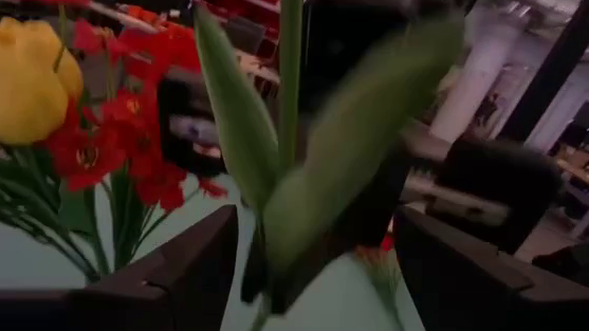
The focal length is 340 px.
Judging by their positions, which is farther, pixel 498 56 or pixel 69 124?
pixel 498 56

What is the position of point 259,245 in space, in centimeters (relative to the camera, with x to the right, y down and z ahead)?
(-1.1, 2.6, 11.0)

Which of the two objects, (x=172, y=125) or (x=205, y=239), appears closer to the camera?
(x=205, y=239)

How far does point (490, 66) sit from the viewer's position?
482.5cm

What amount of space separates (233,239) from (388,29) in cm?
9.7

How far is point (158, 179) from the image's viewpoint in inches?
7.06

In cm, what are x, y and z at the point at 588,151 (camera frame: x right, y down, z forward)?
(389.4, -18.2, 455.4)

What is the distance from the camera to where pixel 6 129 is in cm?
13.5

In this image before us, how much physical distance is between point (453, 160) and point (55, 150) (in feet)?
0.579

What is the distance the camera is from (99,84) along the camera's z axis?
160 mm

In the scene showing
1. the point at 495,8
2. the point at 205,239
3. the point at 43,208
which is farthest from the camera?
the point at 495,8

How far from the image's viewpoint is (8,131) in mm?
136

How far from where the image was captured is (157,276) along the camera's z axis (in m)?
0.062

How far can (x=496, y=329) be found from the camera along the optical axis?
64mm

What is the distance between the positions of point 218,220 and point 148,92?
0.111m

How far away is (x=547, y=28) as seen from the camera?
4547 millimetres

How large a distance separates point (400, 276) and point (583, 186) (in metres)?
5.158
